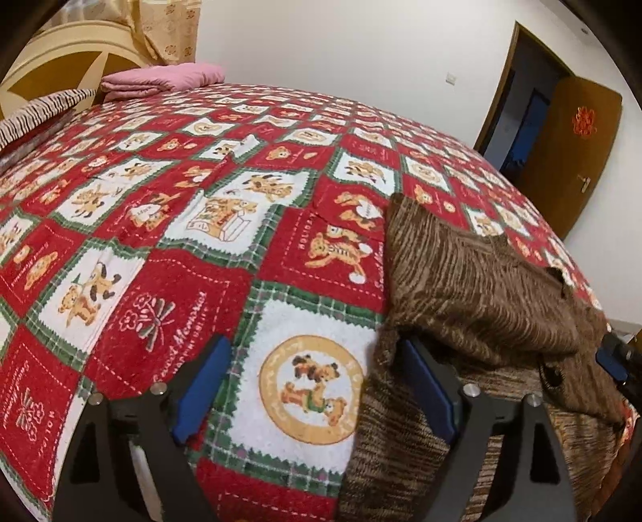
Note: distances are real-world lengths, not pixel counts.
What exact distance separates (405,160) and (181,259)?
35.2cm

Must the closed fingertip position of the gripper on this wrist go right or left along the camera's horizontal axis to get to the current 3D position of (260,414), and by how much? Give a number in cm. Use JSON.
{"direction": "left", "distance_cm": 2.1}

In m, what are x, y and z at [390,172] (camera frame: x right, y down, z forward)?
(0.099, -0.129, 0.287)

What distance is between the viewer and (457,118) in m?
1.49

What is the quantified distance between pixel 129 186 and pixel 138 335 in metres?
0.18

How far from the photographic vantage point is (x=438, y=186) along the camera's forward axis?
30.6 cm

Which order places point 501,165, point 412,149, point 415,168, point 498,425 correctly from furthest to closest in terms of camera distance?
point 501,165 > point 412,149 > point 415,168 > point 498,425

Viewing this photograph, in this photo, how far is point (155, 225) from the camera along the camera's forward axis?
0.15m

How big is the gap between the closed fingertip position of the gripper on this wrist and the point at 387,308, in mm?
46

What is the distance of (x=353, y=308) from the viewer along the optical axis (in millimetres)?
132

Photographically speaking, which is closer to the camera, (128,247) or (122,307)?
(122,307)

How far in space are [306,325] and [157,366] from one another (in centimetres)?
7.5

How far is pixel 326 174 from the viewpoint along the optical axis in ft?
0.80

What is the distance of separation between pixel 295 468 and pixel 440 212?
0.28 metres

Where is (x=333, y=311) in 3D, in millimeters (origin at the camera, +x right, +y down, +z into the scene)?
(11, 20, 128)

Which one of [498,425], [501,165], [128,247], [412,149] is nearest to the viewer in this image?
[498,425]

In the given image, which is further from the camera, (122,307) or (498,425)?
(122,307)

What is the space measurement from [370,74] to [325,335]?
6.717 feet

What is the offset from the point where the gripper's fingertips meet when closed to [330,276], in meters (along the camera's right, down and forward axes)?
(0.010, -0.033, 0.015)

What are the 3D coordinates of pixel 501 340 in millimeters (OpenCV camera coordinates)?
(115, 41, 114)

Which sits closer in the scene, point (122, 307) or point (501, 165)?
point (122, 307)

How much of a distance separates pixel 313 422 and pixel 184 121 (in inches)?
19.30

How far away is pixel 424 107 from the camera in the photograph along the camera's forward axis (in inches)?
59.15

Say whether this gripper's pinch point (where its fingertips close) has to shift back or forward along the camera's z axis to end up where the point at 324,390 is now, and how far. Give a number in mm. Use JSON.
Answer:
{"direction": "back", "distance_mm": 31}

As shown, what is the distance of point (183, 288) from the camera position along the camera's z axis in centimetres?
11.9

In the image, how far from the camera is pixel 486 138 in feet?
8.55

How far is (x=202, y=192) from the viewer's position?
185mm
